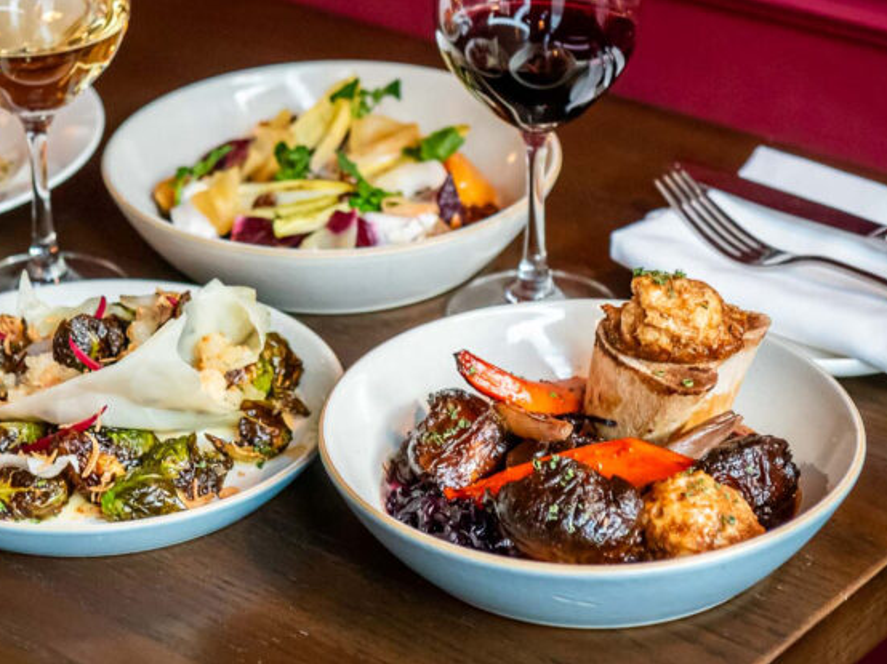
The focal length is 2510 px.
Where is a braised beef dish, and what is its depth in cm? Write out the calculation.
Pixel: (581, 476)
Opposite edges: (391, 460), (798, 498)
Size in the image = √((798 - 391)² + (498 - 460)²) = 409 px
Real size ≈ 16.2 cm
Distance from the camera = focal length × real size / size in the image = 2510 × 16.2 / 409 = 99.4 cm
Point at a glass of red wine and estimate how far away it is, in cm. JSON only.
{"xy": [535, 0], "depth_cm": 113.0}
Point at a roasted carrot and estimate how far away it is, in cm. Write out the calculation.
Pixel: (599, 461)
Opposite edges: (445, 490), (687, 458)
Size in the image = √((687 - 445)² + (490 - 458)²) = 244 px
Real size ≈ 9.8 cm
Distance from the camera = focal length × real size / size in the image = 2510 × 9.8 / 244 = 100.8 cm
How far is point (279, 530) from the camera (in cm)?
106.5
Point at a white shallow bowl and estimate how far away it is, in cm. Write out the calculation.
Pixel: (565, 354)
Opposite edges: (319, 437), (841, 496)
Size in the image = √((841 - 319)² + (496 - 437)²) = 525 px
Real size ≈ 21.6 cm
Distance from the camera = focal length × real size / size in the image = 2510 × 21.6 / 525 = 103.3 cm
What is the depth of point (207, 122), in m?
1.381
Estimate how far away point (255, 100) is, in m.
1.399
